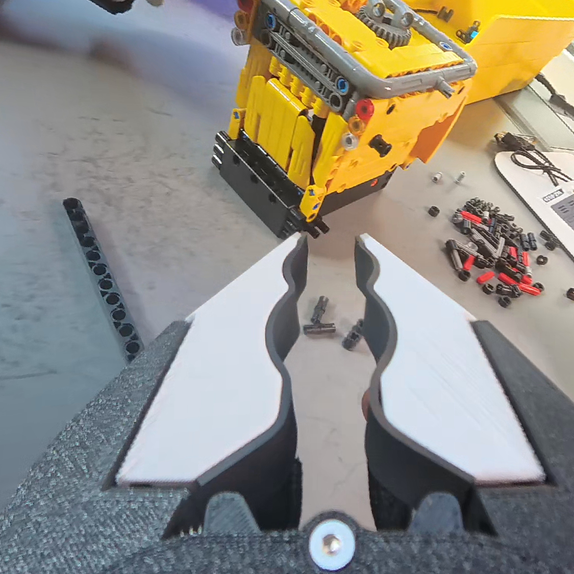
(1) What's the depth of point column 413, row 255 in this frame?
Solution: Maybe 25.9 centimeters.
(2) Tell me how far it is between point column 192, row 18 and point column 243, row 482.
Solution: Straight line: 39.3 centimeters.
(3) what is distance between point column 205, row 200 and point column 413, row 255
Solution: approx 13.2 centimeters
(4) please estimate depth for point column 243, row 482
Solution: Around 6.9 centimeters.
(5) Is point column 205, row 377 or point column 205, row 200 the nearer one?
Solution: It looks like point column 205, row 377 is nearer.
